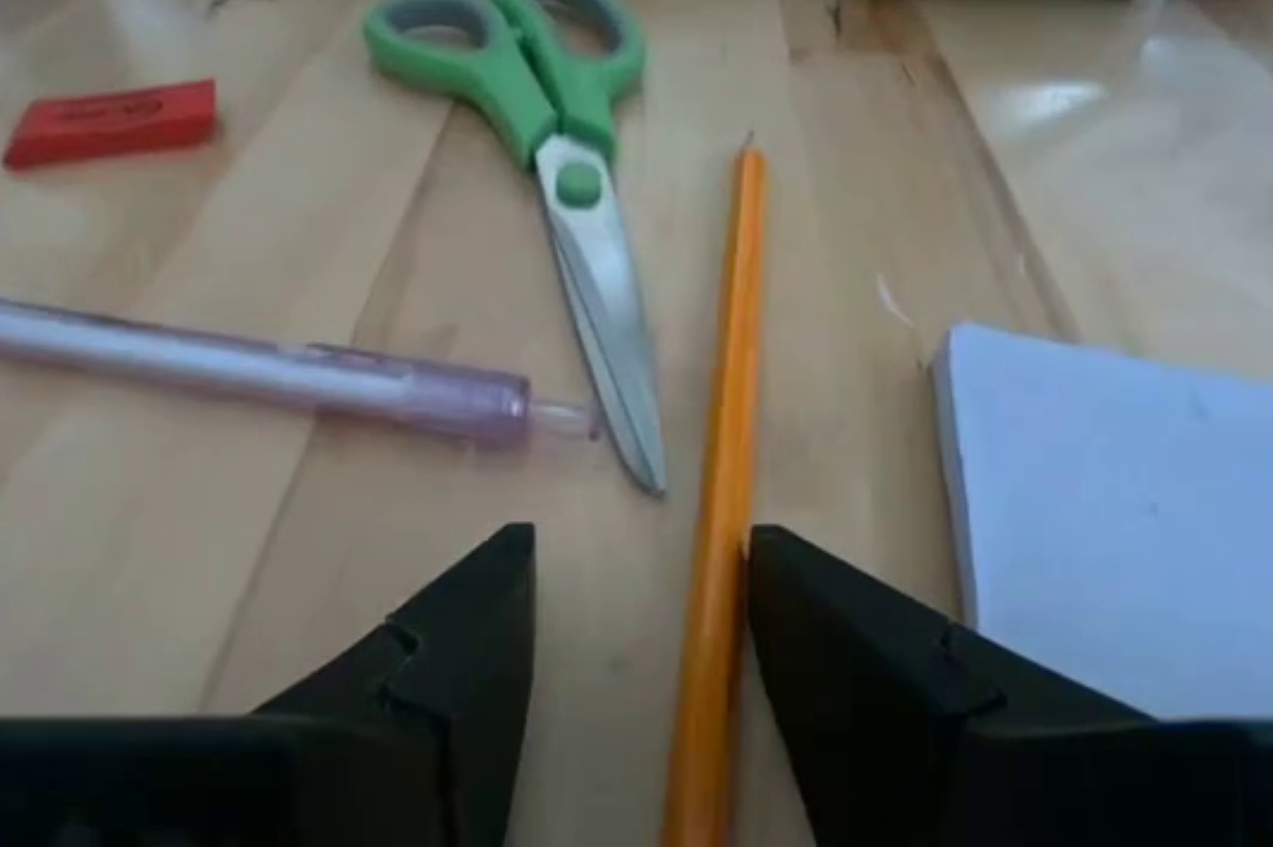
<question>If the red eraser must leave the photo by the nearest side, which way does it travel, left or right? Format: JSON</question>
<answer>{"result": "left"}</answer>
<question>Would cropping away the left half of this picture keep the red eraser in view? Format: JSON</question>
<answer>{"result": "no"}</answer>
